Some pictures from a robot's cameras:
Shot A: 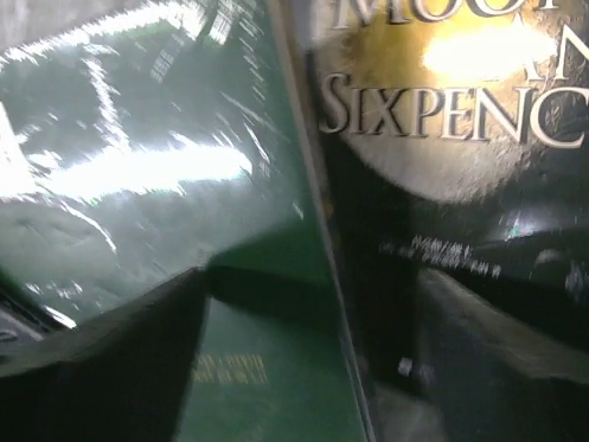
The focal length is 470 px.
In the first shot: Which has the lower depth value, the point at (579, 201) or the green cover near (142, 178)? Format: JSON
{"result": "point at (579, 201)"}
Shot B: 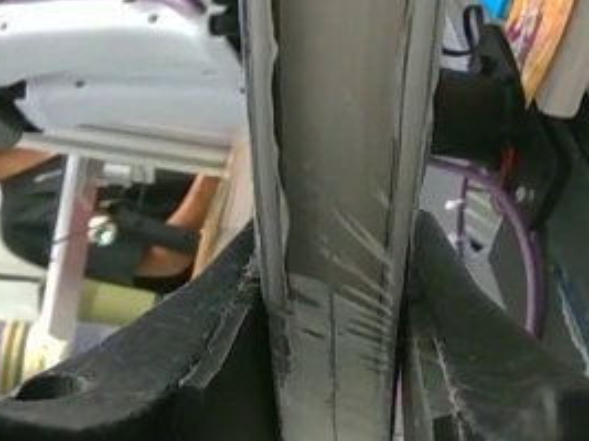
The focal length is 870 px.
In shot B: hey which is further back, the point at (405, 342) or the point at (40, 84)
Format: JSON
{"result": "point at (40, 84)"}
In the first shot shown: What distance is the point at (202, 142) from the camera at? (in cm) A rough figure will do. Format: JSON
{"result_cm": 13}
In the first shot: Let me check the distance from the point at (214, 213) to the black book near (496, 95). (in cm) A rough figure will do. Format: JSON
{"result_cm": 9}
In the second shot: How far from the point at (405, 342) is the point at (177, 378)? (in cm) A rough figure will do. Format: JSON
{"result_cm": 4}
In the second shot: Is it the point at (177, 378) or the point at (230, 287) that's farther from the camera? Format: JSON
{"result": "point at (230, 287)"}
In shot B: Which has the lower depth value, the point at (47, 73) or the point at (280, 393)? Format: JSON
{"result": "point at (280, 393)"}
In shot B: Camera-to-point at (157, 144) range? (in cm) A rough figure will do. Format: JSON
{"result_cm": 91}
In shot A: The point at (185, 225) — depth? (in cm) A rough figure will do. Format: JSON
{"result_cm": 15}
